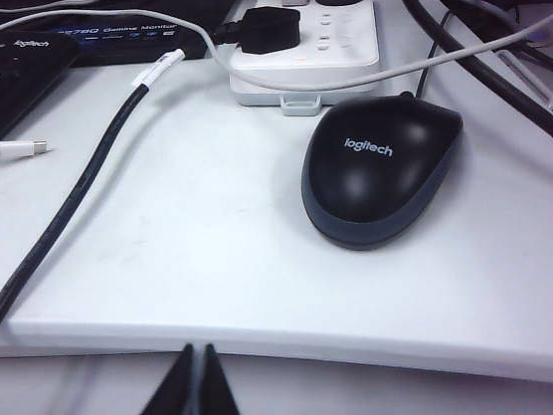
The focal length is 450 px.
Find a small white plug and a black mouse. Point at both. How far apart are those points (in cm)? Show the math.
Small white plug: at (19, 146), depth ≈ 26.5 cm
Black mouse: at (379, 171), depth ≈ 18.7 cm
Gap in the image plane ≈ 18.7 cm
Depth gap = 26.5 - 18.7 = 7.8 cm
Straight-line distance = √(gap in the image plane² + depth gap²) = √(18.7² + 7.8²) = 20.3 cm
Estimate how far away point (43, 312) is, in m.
0.179
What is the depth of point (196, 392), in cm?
8.0
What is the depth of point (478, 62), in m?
0.226
